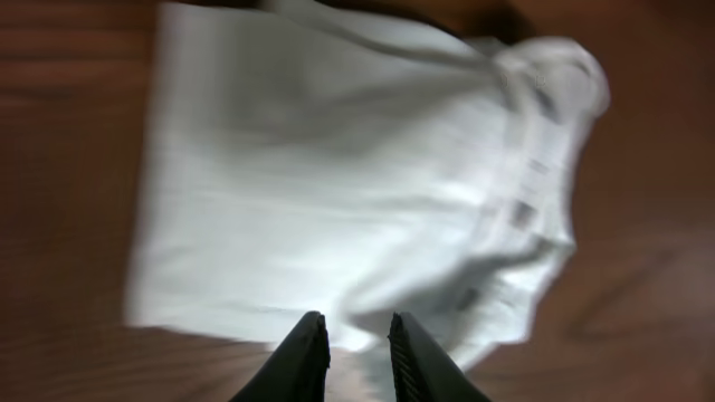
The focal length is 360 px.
Q: move needed by the fingertips to reach the white cloth near (365,143), gripper frame
Report lengths in m. No need to be exact.
A: 0.00 to the right / 0.01 up / 0.14 forward
